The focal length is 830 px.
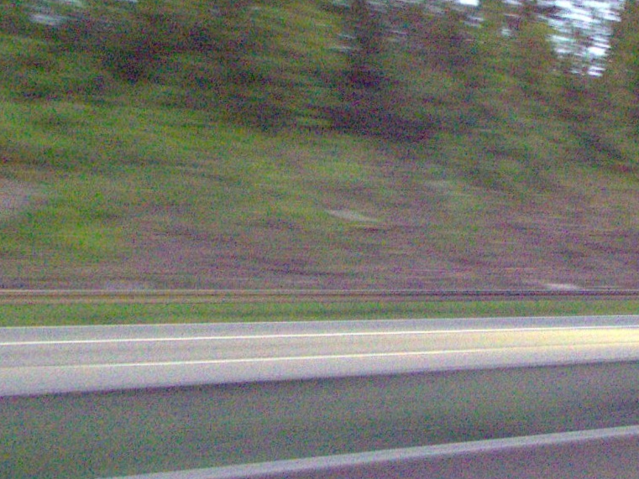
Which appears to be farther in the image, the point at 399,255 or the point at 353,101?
the point at 353,101

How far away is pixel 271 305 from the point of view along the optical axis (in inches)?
906

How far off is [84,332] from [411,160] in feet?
108

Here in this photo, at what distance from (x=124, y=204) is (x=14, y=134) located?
6.73 meters

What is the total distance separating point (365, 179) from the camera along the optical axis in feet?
146

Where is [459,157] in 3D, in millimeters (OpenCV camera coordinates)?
(8172, -4629, 47717)

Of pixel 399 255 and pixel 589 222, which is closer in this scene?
pixel 399 255

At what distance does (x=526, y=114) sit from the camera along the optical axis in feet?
177

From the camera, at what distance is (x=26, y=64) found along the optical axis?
4793 centimetres

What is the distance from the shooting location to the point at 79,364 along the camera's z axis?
1244 cm

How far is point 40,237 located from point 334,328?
55.2 ft

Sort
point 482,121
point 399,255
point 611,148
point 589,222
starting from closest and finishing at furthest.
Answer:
point 399,255 → point 589,222 → point 482,121 → point 611,148

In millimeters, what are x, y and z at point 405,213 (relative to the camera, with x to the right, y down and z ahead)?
(4323, -1263, 41228)

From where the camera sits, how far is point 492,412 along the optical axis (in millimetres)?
3843

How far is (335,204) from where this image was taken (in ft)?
130

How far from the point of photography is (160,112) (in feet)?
146

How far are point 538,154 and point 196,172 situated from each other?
2058cm

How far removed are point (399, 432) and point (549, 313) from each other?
69.4ft

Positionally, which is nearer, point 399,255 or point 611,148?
point 399,255

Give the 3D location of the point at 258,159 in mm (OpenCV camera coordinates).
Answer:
(-2948, -3907, 44010)

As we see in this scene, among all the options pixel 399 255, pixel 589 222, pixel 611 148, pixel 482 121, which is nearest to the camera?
pixel 399 255

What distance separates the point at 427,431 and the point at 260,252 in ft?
97.6

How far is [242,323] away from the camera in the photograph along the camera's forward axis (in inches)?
781
